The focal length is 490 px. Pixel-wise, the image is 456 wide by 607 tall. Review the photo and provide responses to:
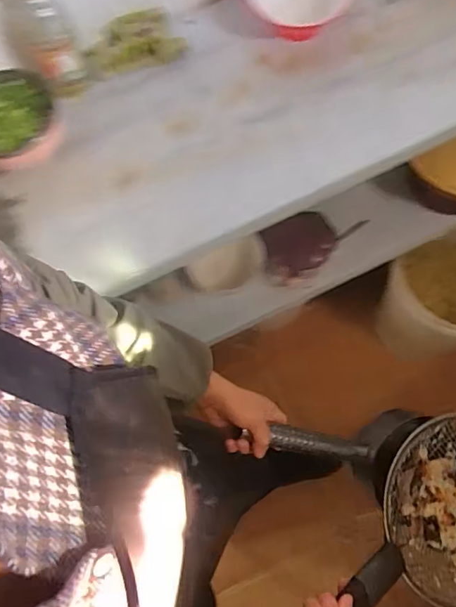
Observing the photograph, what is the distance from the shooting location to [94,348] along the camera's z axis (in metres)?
0.33

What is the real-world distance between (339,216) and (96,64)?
548mm

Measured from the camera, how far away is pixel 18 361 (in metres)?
0.26

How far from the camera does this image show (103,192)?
75.6cm

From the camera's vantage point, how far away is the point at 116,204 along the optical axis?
0.75 meters

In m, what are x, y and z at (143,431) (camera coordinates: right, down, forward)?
(-0.053, 0.083, 0.313)

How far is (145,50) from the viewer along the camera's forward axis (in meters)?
0.83

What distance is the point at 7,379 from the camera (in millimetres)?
253

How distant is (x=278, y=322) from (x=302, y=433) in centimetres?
81.5

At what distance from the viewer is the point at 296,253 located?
991 millimetres

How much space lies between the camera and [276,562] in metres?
1.24

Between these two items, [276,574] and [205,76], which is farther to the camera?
[276,574]

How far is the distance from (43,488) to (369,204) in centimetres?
97.0

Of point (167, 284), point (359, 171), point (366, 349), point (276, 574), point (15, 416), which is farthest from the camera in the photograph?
point (366, 349)

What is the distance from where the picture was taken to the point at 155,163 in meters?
0.77

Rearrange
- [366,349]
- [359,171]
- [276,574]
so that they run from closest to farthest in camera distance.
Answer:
[359,171]
[276,574]
[366,349]

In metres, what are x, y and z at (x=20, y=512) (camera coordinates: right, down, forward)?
(-0.099, 0.101, 0.235)

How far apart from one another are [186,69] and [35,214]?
1.097ft

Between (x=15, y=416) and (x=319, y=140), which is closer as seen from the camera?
(x=15, y=416)

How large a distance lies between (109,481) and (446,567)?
0.58m

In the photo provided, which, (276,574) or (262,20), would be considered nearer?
(262,20)

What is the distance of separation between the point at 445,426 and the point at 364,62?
1.903ft

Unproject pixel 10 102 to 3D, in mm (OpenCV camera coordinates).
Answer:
(-311, -287, 752)
